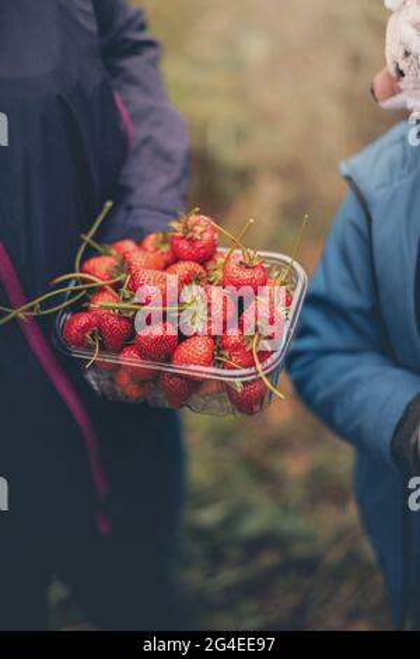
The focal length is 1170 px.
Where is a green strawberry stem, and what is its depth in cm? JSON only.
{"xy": [135, 307], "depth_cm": 86.5}
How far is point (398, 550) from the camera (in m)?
1.09
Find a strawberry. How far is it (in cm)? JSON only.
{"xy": [206, 310], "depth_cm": 87.1}
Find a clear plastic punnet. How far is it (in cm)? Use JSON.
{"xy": [206, 377], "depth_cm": 85.3}
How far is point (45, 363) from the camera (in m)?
0.95
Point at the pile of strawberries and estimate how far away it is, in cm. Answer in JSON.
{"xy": [164, 334], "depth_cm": 86.2}
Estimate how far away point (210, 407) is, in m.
0.90
